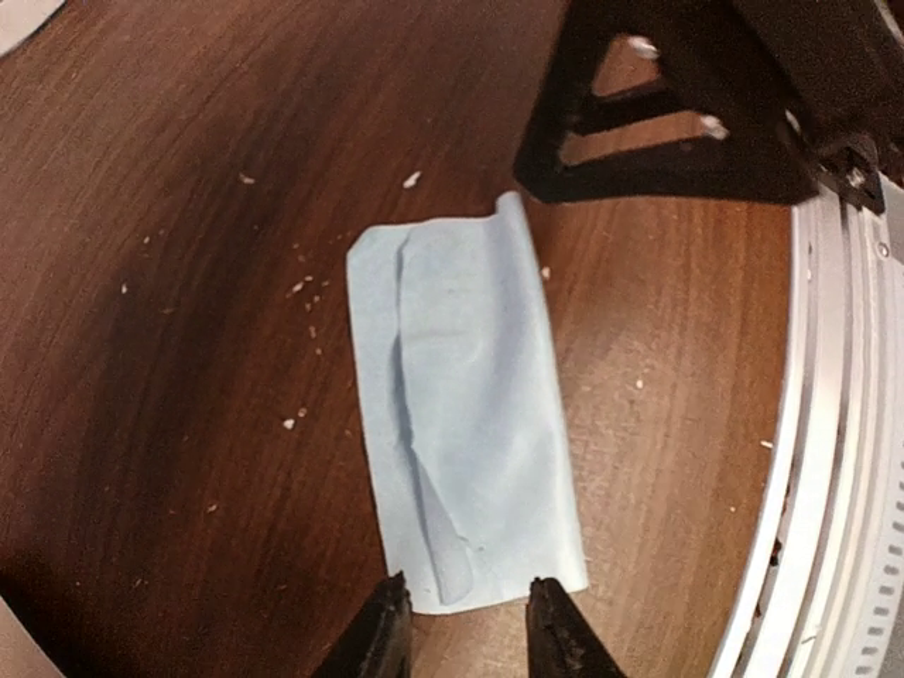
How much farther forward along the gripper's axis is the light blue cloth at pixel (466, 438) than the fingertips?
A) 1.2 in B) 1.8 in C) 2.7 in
C)

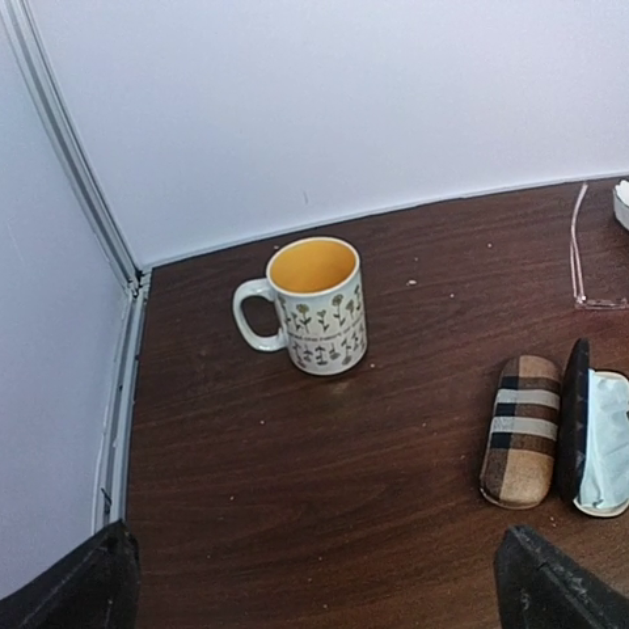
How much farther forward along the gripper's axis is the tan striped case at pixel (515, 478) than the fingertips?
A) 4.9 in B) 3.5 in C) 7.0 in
C)

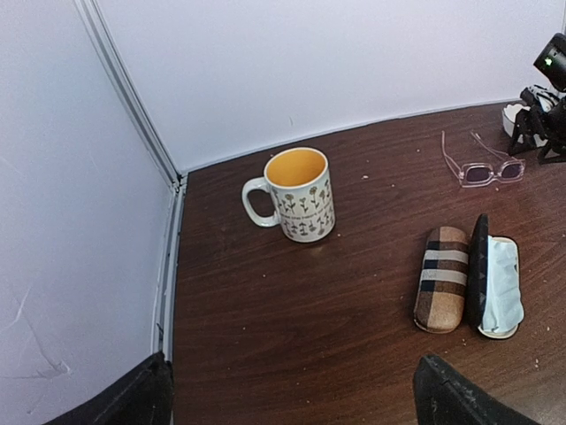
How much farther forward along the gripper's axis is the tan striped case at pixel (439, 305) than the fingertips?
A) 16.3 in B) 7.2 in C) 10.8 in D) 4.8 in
B)

